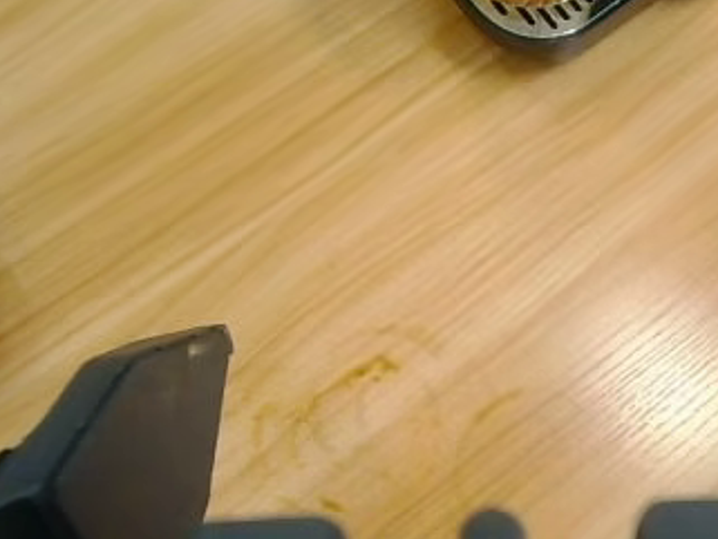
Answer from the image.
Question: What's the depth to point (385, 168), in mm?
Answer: 270

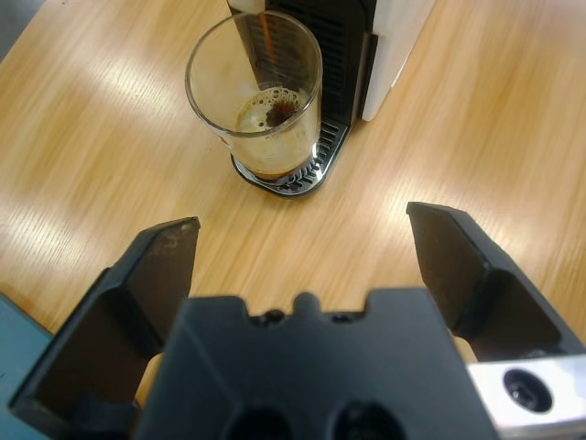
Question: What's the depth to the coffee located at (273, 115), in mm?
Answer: 196

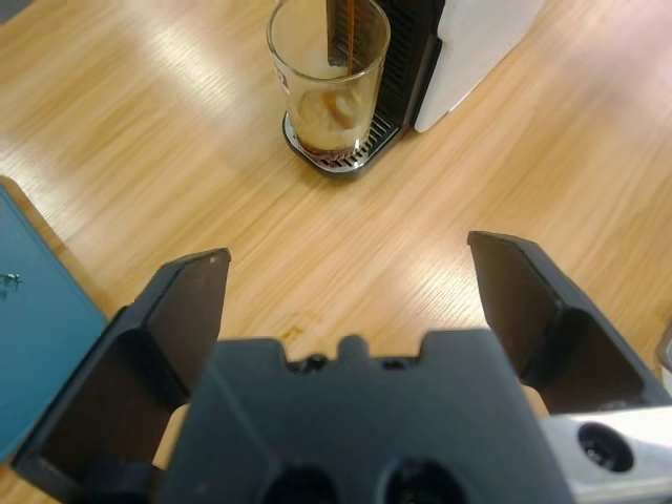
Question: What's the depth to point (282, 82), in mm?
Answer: 194

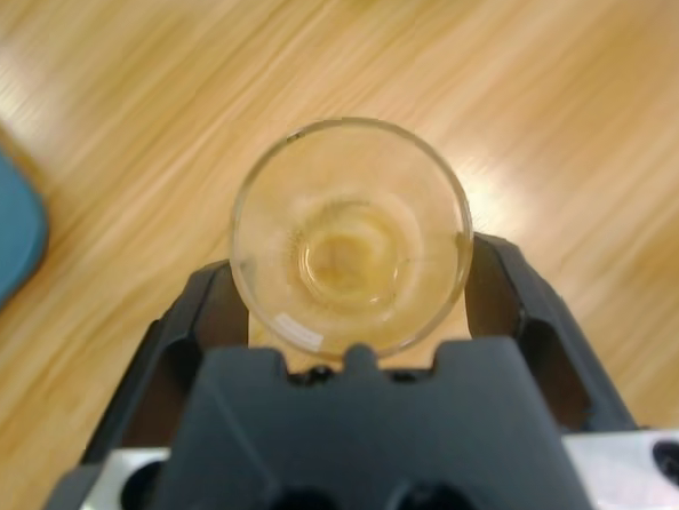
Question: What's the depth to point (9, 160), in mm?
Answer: 179

